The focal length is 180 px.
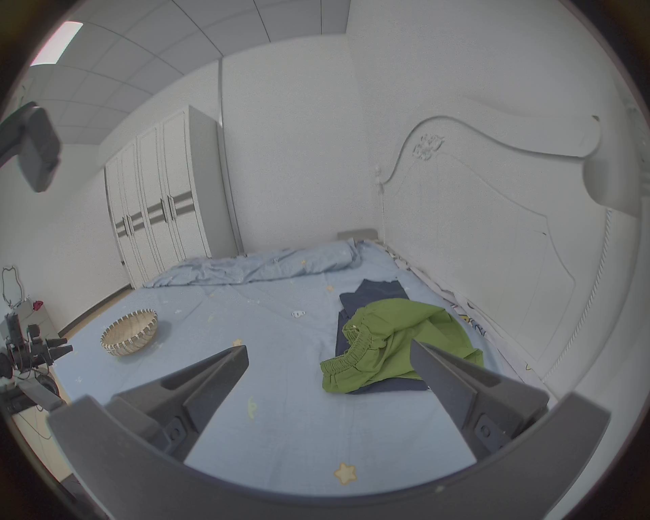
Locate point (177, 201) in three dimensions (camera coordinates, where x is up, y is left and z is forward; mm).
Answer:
(550, 1369, 1294)

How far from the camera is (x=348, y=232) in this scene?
184.7 centimetres

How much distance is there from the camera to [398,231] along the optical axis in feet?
3.263

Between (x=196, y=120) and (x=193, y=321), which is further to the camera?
(x=196, y=120)

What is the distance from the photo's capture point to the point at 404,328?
37.6cm

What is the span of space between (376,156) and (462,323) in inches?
50.25

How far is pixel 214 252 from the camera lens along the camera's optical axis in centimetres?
151.7

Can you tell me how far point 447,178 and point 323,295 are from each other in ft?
2.058

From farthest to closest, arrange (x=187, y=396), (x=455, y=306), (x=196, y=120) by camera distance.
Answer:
(x=196, y=120), (x=455, y=306), (x=187, y=396)

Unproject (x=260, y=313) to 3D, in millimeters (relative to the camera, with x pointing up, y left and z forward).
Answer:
(-201, 240, 624)

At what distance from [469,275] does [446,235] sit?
16.7 cm

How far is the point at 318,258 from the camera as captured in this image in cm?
96.4

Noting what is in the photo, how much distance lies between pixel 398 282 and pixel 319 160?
60.65 inches

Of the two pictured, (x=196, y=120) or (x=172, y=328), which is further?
(x=196, y=120)

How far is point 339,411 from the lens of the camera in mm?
273

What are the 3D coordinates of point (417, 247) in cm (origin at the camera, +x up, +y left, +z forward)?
(6.2, -44.9, 78.5)

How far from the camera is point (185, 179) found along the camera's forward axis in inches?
48.58

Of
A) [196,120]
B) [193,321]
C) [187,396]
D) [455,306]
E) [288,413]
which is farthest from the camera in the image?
[196,120]

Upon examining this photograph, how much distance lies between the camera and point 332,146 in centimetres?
162.1

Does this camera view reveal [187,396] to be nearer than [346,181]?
Yes

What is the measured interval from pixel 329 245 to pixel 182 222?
1421mm

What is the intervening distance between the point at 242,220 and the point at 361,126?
1.657 meters

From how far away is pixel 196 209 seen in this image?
132.7cm
